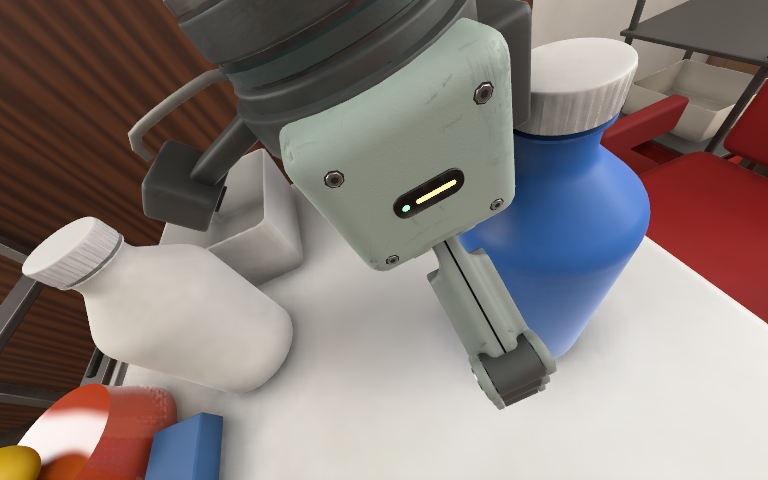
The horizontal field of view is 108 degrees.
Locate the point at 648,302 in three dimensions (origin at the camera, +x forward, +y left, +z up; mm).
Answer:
(240, -227, -54)

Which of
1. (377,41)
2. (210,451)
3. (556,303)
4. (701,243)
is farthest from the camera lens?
(701,243)

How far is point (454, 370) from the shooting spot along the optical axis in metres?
0.251

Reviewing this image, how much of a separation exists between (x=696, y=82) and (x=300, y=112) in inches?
56.96

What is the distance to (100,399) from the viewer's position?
0.858 feet

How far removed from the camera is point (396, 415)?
24.2 centimetres

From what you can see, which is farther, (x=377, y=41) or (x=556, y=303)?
(x=556, y=303)

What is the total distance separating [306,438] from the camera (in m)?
0.251

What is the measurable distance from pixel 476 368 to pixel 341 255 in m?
0.297

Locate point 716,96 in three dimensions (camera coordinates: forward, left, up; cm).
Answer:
(89.2, -106.0, 45.7)

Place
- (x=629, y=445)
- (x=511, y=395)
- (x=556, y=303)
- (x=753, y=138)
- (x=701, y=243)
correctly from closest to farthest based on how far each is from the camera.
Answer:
1. (x=511, y=395)
2. (x=556, y=303)
3. (x=629, y=445)
4. (x=701, y=243)
5. (x=753, y=138)

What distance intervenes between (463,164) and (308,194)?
0.120ft

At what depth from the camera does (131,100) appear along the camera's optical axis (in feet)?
2.227

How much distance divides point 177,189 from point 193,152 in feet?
0.056

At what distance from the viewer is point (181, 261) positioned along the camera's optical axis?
217mm

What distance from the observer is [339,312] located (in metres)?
0.321

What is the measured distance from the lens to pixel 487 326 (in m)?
0.091

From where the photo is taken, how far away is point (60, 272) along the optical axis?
166 mm

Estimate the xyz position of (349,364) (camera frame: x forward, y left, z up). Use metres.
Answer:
(0.281, 0.035, -0.125)

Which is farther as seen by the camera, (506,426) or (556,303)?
(506,426)

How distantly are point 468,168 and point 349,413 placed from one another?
26.0 cm

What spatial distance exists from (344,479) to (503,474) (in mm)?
122

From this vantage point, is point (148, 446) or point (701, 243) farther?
point (701, 243)
